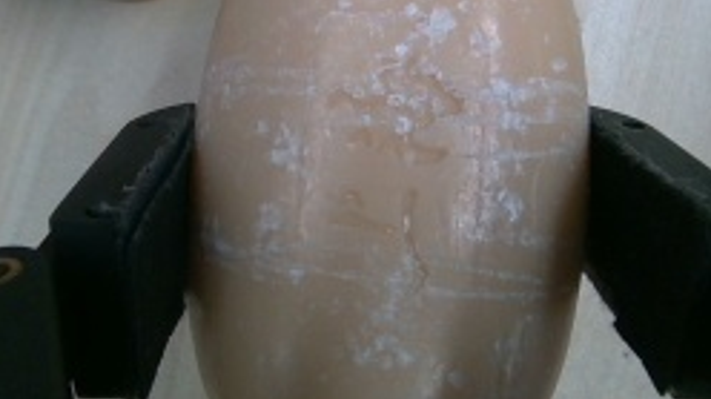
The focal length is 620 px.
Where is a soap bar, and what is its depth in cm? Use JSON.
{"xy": [391, 176], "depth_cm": 7.4}
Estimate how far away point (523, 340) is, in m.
0.077
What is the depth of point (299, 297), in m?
0.074
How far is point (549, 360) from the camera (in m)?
0.080
